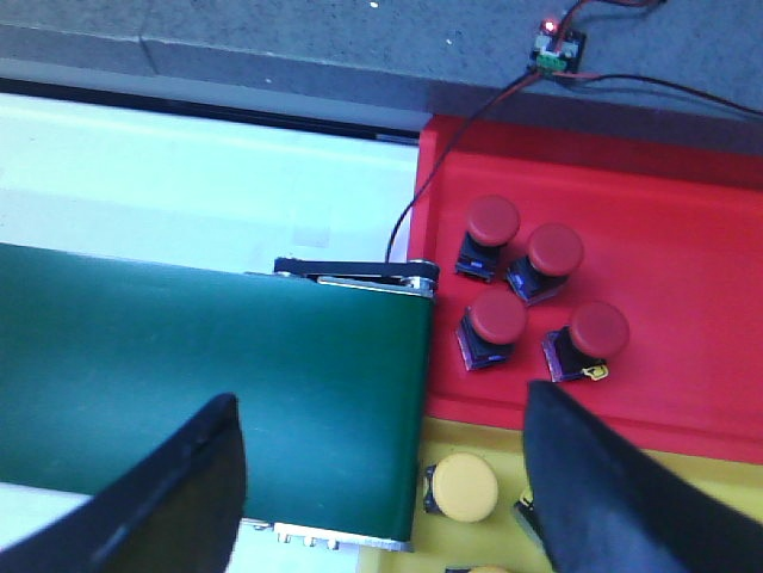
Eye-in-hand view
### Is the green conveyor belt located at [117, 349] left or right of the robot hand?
Left

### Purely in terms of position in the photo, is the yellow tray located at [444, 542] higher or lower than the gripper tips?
Lower

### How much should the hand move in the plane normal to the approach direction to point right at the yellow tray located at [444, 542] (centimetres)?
Right by 4.0 cm, down by 23.4 cm

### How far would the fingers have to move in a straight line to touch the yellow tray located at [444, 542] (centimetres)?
31.5 cm

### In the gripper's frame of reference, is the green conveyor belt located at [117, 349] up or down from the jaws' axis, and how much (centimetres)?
Down by 10.3 cm

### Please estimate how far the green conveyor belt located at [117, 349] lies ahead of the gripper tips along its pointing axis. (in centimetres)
23.0 cm

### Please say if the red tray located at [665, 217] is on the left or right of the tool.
Right

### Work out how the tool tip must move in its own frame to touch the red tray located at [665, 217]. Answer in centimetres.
Right by 23.3 cm, down by 5.8 cm, forward by 37.8 cm

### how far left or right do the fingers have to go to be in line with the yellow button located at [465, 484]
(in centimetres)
Right by 4.6 cm

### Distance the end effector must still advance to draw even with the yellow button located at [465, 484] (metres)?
0.174 m

